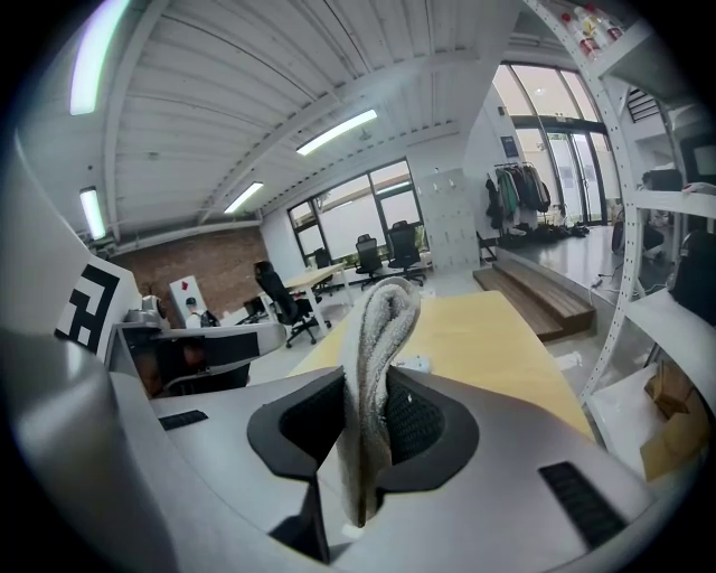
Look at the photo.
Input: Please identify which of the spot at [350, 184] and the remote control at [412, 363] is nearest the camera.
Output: The remote control at [412, 363]
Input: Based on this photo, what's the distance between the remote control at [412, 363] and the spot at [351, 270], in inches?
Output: 152.0 inches
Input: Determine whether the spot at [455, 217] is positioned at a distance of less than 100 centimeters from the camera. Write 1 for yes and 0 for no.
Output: 0
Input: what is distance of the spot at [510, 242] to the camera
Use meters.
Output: 2.446 meters
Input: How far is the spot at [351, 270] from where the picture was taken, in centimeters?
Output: 412.6 centimeters
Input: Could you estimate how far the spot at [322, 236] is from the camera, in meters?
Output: 4.530 meters
